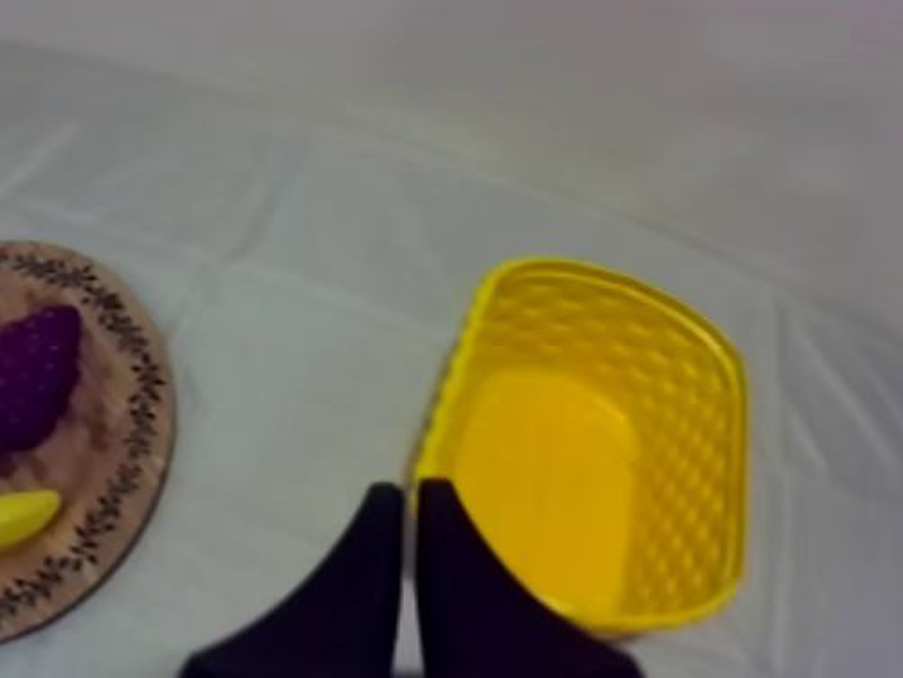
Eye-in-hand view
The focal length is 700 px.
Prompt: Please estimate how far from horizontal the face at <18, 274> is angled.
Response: 6°

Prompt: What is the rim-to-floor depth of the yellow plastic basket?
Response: 10.5 centimeters

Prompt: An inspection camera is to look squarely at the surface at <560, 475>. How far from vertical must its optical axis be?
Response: 1°

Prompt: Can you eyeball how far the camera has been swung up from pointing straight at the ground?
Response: 36°

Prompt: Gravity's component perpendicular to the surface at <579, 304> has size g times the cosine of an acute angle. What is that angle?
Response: 85°

